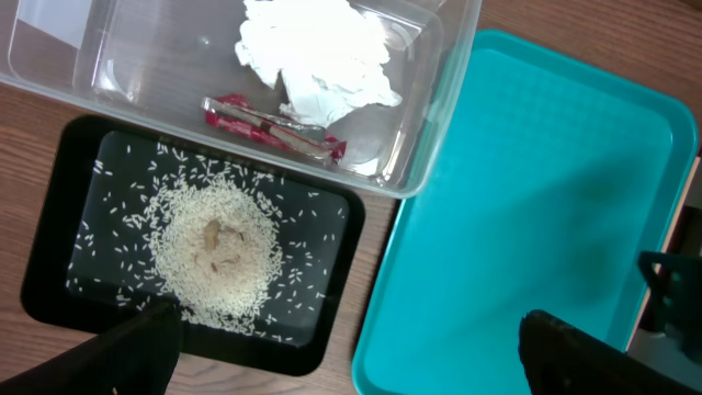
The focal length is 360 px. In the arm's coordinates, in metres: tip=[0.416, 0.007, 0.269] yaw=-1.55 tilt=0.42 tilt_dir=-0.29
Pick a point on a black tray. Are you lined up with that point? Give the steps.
Black tray: pixel (59, 305)
Where the gripper would land: (314, 215)
Offset right in the image: about -0.244 m
Offset up in the image: about -0.086 m
Image right, in the arm's axes = (cos(yaw), sin(yaw)) = (cos(-1.55), sin(-1.55)) = (0.021, -1.000)
Image up, in the arm's axes = (-sin(yaw), cos(yaw)) = (1.000, 0.021)
Move = offset right * image right + offset up * image up = -0.244 * (0.021, -1.000) + (-0.086) * (1.000, 0.021) = (-0.091, 0.242) m
Target = tip + move = (0.416, 0.007) + (-0.091, 0.242) = (0.325, 0.249) m
Distance to move = sqrt((-0.091)^2 + 0.242^2) = 0.259 m
Lined up (within 0.02 m)? 0.259 >= 0.02, so no
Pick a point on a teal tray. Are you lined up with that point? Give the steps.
Teal tray: pixel (532, 219)
Where the gripper would land: (314, 215)
Offset right in the image: about 0.240 m
Offset up in the image: about -0.006 m
Image right, in the arm's axes = (cos(yaw), sin(yaw)) = (cos(-1.55), sin(-1.55)) = (0.021, -1.000)
Image up, in the arm's axes = (-sin(yaw), cos(yaw)) = (1.000, 0.021)
Move = offset right * image right + offset up * image up = 0.240 * (0.021, -1.000) + (-0.006) * (1.000, 0.021) = (-0.001, -0.240) m
Target = tip + move = (0.416, 0.007) + (-0.001, -0.240) = (0.415, -0.233) m
Distance to move = sqrt((-0.001)^2 + (-0.240)^2) = 0.240 m
Lined up (within 0.02 m)? 0.240 >= 0.02, so no
